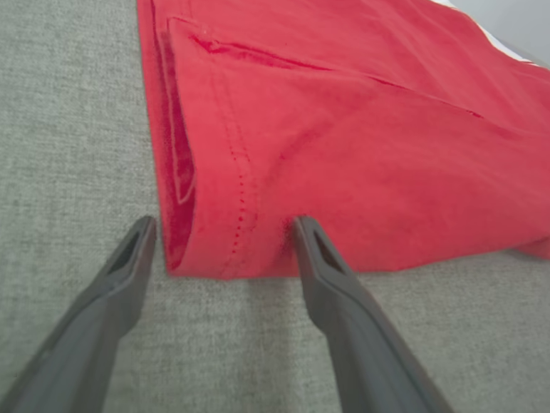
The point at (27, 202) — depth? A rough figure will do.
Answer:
Approximately 3 inches.
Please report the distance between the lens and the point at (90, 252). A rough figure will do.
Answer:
Looks like 3 inches.
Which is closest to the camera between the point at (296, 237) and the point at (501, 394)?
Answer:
The point at (296, 237), by the look of it.
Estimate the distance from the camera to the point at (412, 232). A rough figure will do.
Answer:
It's about 5 inches away.
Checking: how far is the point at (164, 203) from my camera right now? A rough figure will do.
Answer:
4 inches, roughly.
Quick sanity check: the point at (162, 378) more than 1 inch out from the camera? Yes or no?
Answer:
Yes
